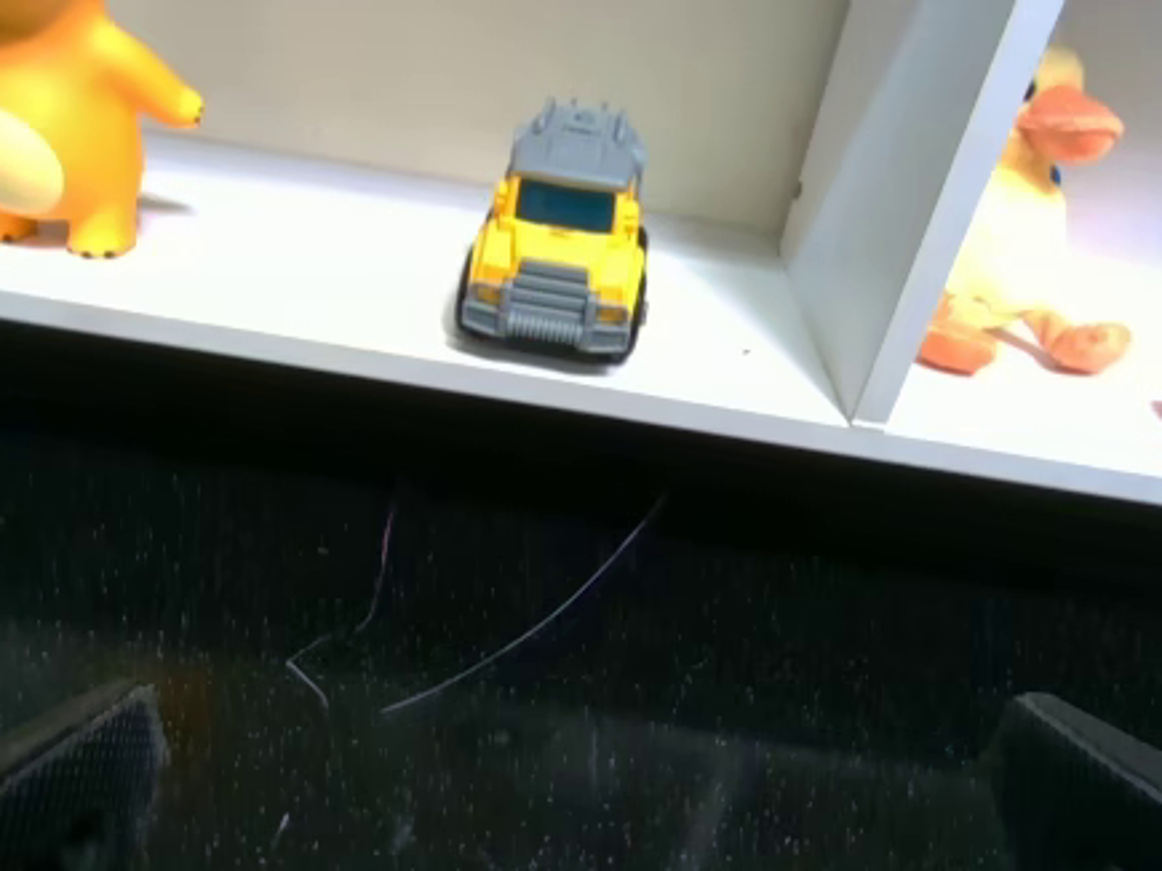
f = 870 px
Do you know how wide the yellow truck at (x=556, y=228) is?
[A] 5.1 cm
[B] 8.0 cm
A
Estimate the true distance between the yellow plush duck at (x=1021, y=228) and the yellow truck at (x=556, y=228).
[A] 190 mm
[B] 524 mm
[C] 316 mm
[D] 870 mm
A
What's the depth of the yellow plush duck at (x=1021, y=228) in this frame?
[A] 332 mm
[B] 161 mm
A
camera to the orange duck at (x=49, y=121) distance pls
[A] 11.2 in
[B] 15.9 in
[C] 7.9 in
A
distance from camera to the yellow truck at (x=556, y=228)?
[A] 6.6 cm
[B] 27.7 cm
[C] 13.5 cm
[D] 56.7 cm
B
